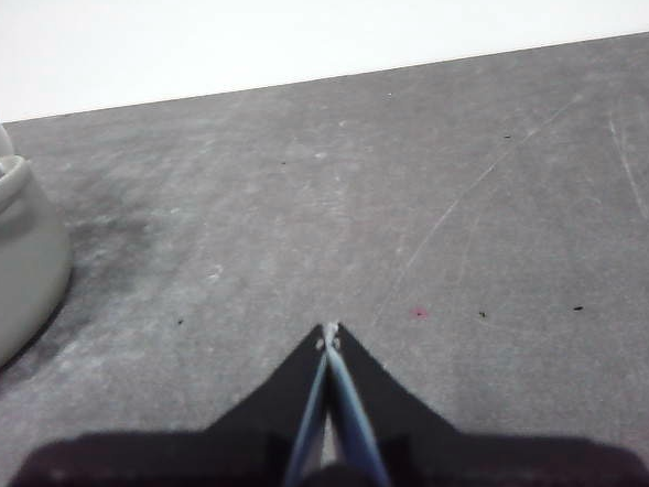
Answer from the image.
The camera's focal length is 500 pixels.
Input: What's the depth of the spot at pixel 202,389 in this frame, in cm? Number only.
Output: 28.5
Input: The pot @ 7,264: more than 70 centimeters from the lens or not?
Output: No
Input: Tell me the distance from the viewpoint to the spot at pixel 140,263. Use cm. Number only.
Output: 40.7
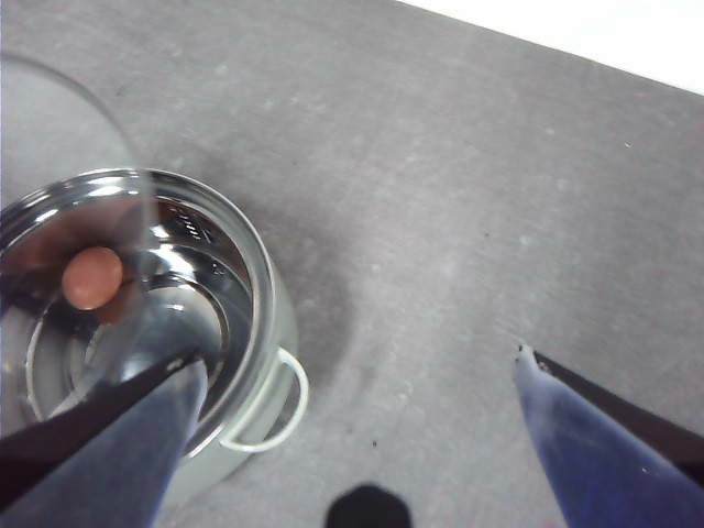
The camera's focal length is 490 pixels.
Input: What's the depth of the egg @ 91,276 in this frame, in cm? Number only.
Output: 40.7
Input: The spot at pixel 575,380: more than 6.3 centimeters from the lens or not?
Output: Yes
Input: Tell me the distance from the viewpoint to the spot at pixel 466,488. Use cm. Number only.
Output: 41.9
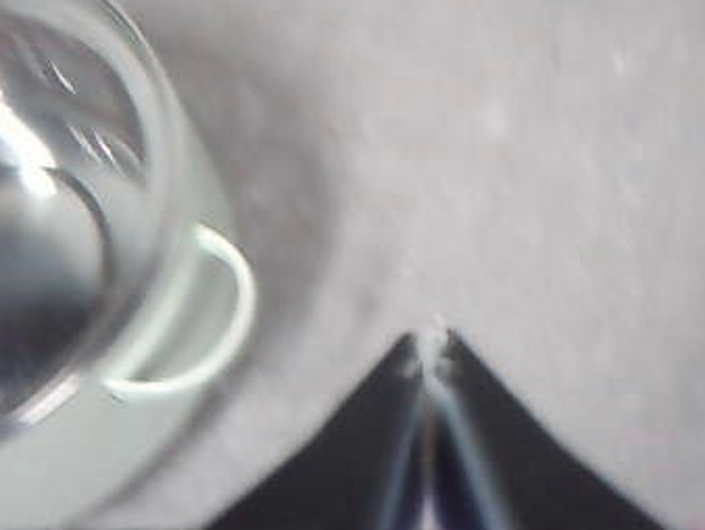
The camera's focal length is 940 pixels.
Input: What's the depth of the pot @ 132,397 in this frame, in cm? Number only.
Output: 37.0
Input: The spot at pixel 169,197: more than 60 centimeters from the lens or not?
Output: No
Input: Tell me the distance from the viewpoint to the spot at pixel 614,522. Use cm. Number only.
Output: 8.3
